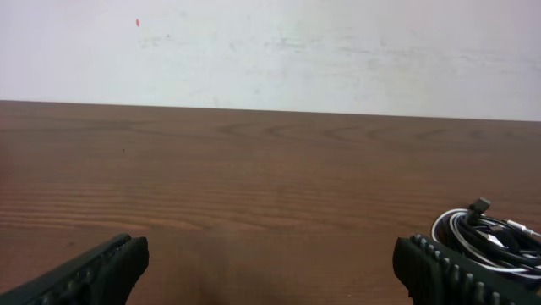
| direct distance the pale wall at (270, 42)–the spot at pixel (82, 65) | 0.384 meters |
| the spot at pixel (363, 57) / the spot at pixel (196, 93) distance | 0.362 meters |
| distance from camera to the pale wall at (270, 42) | 0.549 meters |
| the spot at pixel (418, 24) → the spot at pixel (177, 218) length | 0.572 meters |
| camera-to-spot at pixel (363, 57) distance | 0.575 meters |
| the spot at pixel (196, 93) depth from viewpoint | 0.593 meters |
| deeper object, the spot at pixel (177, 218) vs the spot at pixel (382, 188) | The spot at pixel (382, 188) |
